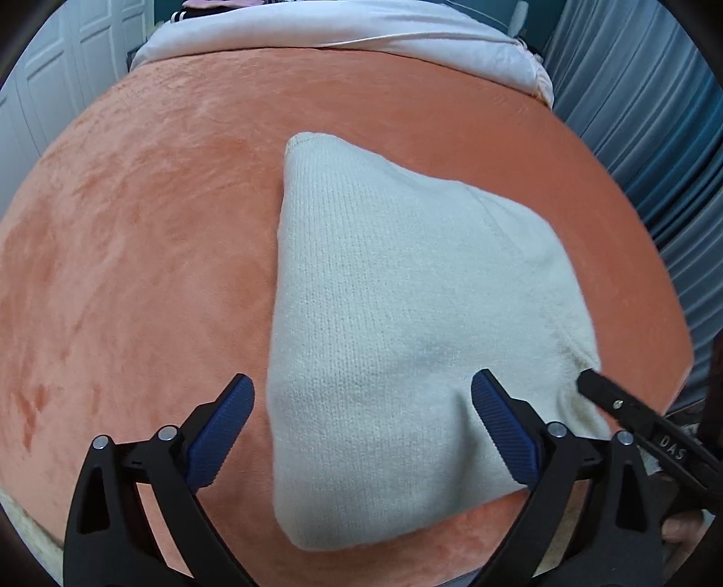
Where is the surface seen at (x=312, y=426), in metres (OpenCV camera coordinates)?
(-0.020, 0.053, 0.106)

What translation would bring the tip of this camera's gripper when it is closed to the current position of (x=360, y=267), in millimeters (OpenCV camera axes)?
(0, -50, 10)

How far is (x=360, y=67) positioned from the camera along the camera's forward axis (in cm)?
47.6

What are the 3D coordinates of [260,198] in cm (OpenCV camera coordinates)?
(-9.1, -9.0, 22.9)

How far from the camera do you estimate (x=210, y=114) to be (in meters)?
0.298

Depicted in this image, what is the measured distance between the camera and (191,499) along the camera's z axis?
0.042m

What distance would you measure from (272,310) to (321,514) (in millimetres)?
134

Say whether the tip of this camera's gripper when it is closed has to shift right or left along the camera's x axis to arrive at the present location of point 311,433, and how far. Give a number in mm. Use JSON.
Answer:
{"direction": "left", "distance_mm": 20}

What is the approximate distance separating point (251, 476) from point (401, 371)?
114 millimetres

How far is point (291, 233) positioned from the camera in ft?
0.505

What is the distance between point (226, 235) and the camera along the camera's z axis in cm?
20.6

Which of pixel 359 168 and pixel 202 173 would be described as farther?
pixel 202 173

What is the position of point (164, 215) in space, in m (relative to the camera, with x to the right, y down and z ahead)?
(-0.183, -0.078, 0.204)

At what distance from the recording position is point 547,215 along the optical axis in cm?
31.9

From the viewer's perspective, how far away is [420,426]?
110mm

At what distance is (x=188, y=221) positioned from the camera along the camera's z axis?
20.6 cm

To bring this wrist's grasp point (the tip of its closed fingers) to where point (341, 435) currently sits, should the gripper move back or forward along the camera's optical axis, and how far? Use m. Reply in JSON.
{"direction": "back", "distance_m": 0.026}

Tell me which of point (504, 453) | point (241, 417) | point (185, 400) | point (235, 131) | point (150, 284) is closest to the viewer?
point (504, 453)

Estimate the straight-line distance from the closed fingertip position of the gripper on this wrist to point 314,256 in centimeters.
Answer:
6.2

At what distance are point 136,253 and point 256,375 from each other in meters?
0.158

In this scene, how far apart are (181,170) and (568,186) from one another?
62.8 centimetres

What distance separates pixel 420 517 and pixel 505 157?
0.479 metres

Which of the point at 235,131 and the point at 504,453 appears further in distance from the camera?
the point at 235,131

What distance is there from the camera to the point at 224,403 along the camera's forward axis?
0.088m

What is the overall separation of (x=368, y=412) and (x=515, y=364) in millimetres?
97

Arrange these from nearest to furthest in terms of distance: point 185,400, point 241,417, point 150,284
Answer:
1. point 241,417
2. point 185,400
3. point 150,284

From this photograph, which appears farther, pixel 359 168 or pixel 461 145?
pixel 461 145
